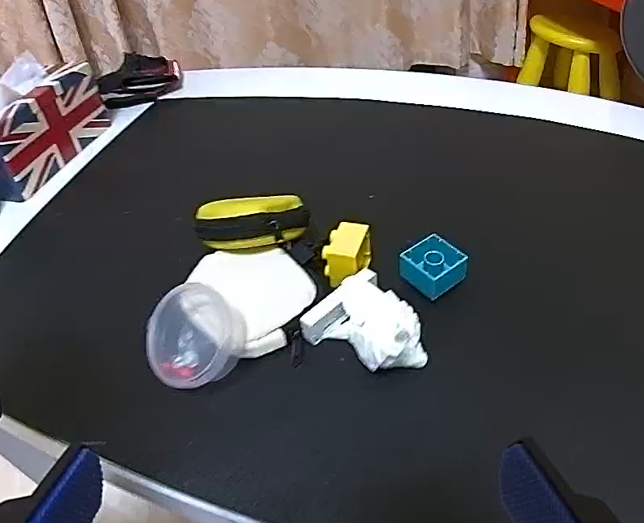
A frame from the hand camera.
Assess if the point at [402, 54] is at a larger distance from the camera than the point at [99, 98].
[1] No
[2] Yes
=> [2]
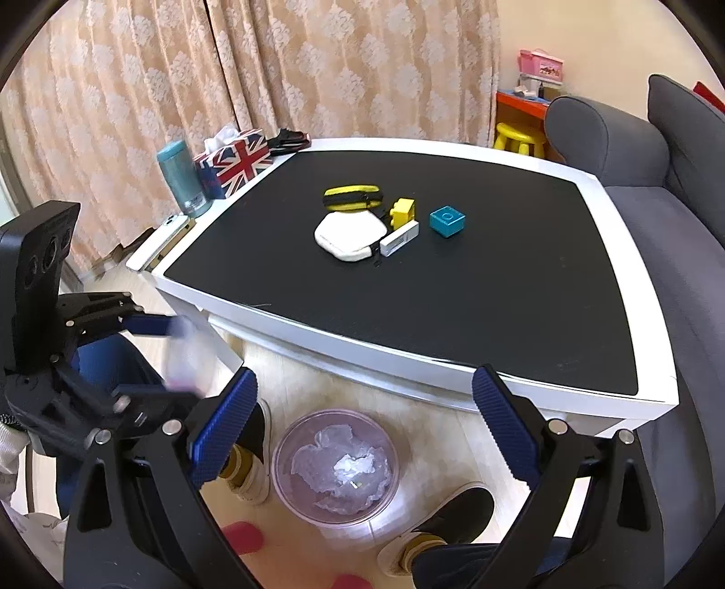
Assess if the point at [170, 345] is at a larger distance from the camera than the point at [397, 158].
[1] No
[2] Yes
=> [1]
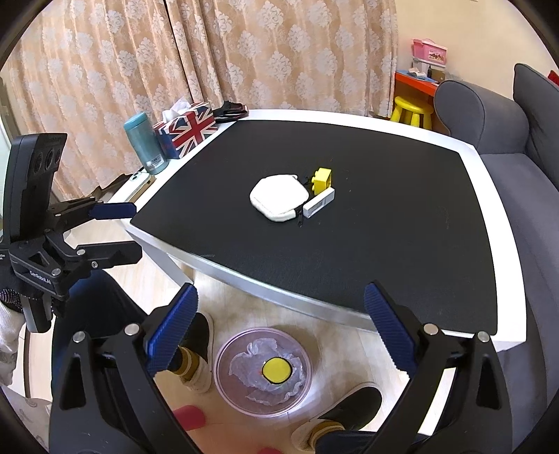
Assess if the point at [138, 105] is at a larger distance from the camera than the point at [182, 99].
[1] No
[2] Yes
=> [2]
